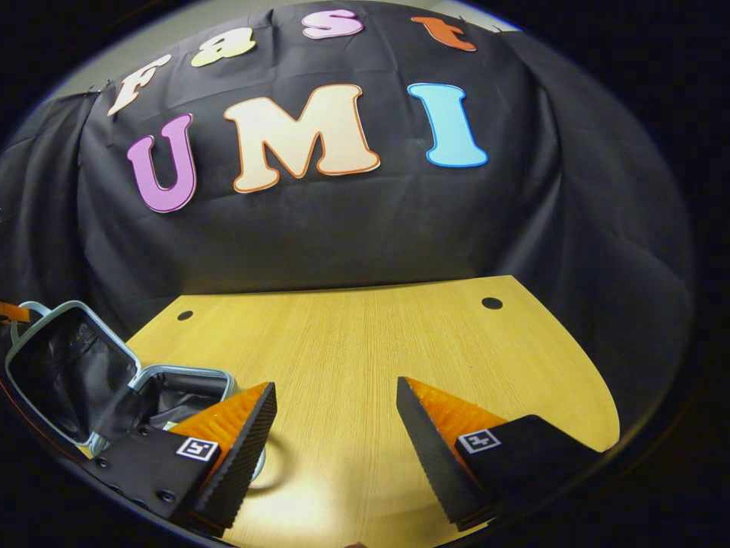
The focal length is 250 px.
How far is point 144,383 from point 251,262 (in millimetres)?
454

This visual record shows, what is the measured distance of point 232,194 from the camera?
0.518 meters

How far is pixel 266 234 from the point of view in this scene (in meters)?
0.580

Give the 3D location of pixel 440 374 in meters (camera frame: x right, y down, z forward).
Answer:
(0.135, 0.191, 0.371)

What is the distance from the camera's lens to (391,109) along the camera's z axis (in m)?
0.475

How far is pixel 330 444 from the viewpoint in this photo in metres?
0.254

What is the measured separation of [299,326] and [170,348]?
35.5 cm

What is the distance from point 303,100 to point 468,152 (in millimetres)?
440

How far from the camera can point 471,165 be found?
1.745ft

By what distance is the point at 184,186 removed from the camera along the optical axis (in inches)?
18.37

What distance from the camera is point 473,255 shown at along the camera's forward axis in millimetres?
648

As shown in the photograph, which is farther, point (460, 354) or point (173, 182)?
point (173, 182)

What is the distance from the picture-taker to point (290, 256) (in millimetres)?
615

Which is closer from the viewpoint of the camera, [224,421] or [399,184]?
[224,421]

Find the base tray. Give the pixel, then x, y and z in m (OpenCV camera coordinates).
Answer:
(188, 392), at (-0.313, 0.246, 0.302)

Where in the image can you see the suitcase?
(73,372)

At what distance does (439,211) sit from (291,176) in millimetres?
381

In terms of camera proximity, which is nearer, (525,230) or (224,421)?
(224,421)

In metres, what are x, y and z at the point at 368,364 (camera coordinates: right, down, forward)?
(0.010, 0.183, 0.405)
